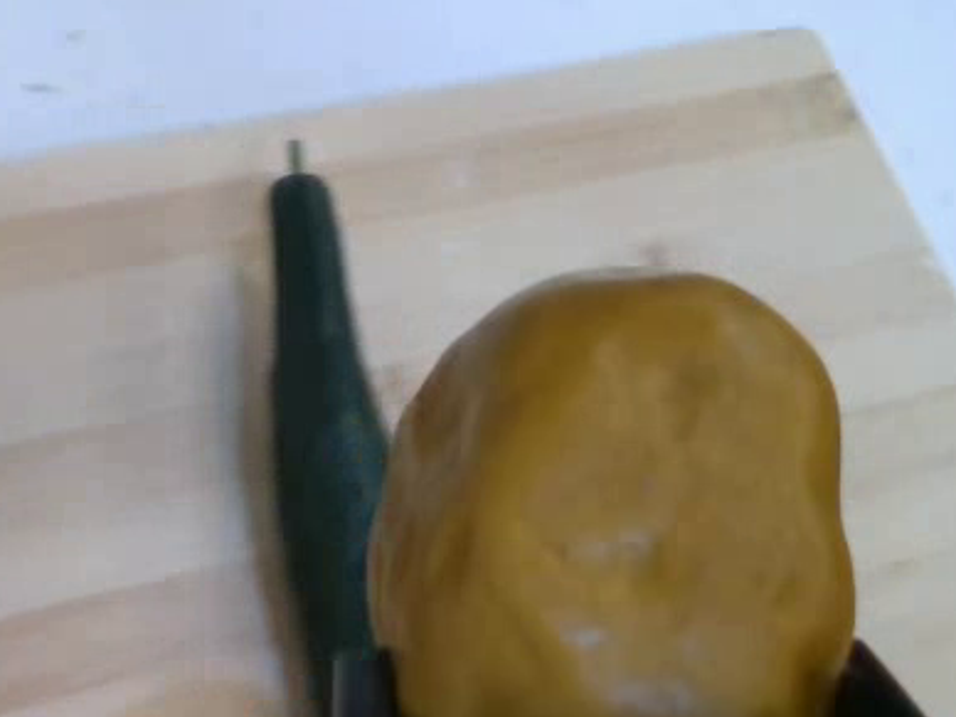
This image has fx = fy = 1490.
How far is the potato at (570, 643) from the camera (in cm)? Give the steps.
Real size ≈ 5.2 cm
Opposite edges: (395, 668), (853, 603)
Size in the image = sqrt((853 - 395)^2 + (668 - 603)^2) = 463 px
Distance = focal length * real size / size in the image = 1490 * 5.2 / 463 = 16.7 cm
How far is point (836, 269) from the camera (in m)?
0.480
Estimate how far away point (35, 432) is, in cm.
41.2
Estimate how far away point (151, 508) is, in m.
0.407
